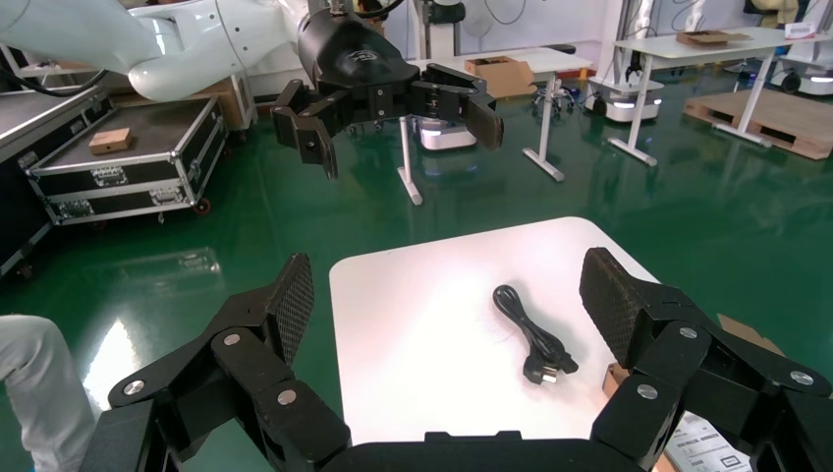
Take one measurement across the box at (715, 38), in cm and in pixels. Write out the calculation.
True size: about 44.0 cm
Edge pixels: (677, 38), (749, 38)
Size in the image = 749 - 677 = 72 px
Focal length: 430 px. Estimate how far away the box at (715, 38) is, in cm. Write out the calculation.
Distance from the camera = focal length * true size / size in the image = 430 * 44.0 / 72 = 262.8 cm
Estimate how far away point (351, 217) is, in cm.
254.4
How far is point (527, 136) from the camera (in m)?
3.479
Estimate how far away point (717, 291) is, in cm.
184.1
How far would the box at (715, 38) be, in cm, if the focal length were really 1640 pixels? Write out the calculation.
Distance from the camera = focal length * true size / size in the image = 1640 * 44.0 / 72 = 1002.2 cm
